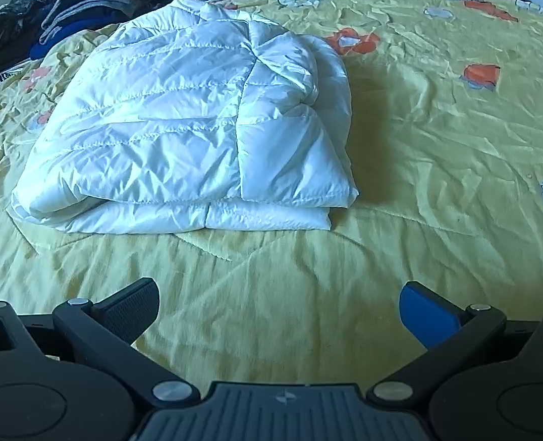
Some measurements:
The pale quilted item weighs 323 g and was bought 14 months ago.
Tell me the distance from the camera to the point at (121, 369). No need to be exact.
6 cm
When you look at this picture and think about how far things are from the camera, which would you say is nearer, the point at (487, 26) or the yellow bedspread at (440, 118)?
the yellow bedspread at (440, 118)
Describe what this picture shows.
A pale, puffy quilted item lies folded on a yellowish-green patterned cloth, with dark fabric at the top left and a black gripper with blue pads at the bottom.
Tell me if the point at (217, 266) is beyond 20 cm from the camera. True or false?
true
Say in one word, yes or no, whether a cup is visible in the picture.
No
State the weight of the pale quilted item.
The pale quilted item weighs 323 g.
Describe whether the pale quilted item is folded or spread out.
The pale quilted item is folded.
